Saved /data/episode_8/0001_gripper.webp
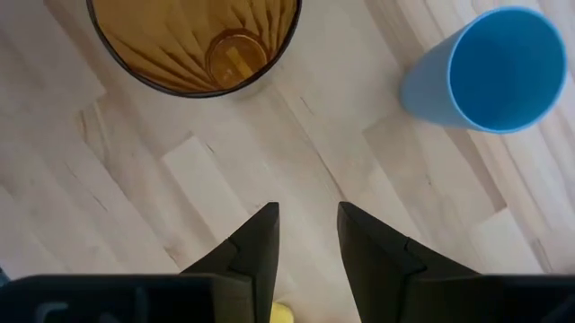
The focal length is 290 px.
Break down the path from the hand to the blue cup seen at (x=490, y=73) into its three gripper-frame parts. right by 0.159 m; up by 0.042 m; forward by 0.153 m
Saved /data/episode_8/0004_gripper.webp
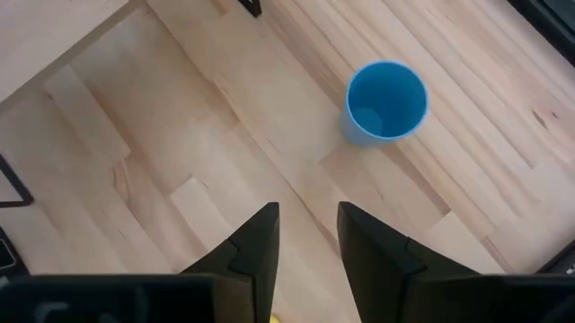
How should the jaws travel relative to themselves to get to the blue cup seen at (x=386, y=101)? right by 0.111 m; up by 0.003 m; forward by 0.255 m
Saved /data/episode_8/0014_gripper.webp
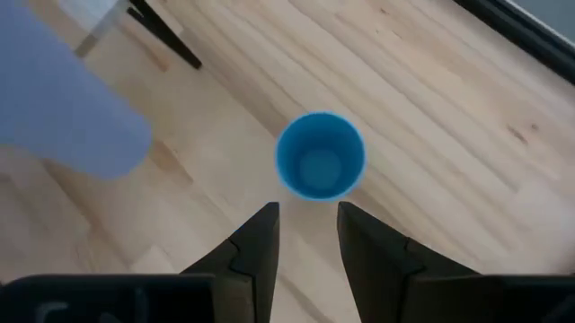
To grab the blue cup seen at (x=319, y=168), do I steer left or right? right
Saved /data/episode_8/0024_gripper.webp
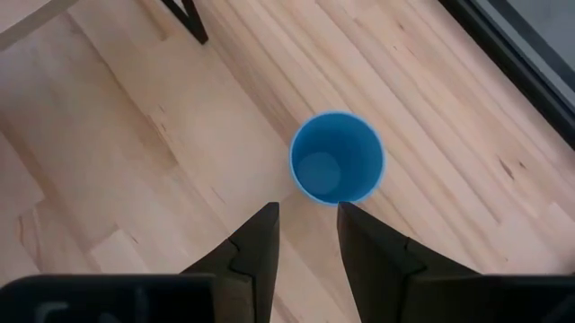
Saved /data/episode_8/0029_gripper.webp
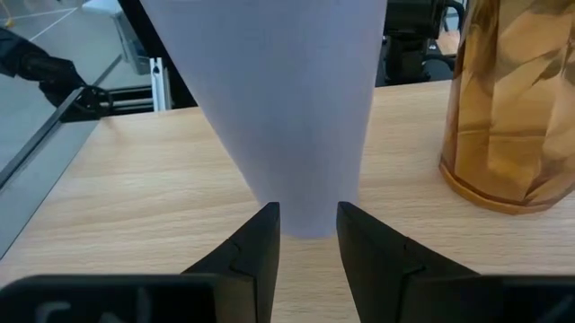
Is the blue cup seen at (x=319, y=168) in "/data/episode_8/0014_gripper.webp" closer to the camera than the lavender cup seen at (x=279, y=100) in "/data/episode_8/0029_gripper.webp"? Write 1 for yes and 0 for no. 0
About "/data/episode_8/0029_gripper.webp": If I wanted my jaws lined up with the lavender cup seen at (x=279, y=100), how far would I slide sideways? left by 0.012 m
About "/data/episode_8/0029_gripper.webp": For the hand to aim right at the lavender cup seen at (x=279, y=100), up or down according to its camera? up
